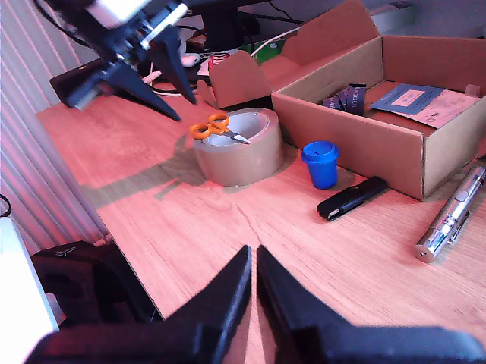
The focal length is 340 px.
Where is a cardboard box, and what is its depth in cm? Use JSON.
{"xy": [358, 136], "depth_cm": 32.8}
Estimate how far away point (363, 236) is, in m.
0.29
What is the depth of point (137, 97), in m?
0.37
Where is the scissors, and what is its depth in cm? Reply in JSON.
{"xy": [213, 127], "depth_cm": 41.9}
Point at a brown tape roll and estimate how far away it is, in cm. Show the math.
Location: (239, 156)
Opposite edges: (198, 162), (280, 135)
Apparent size = √((280 - 198)² + (162 - 135)²) = 86 px
Physical size ≈ 10.2 cm
Distance from the camera = focal length · physical size / apparent size = 340 · 10.2 / 86 = 40.3 cm
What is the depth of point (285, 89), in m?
0.43
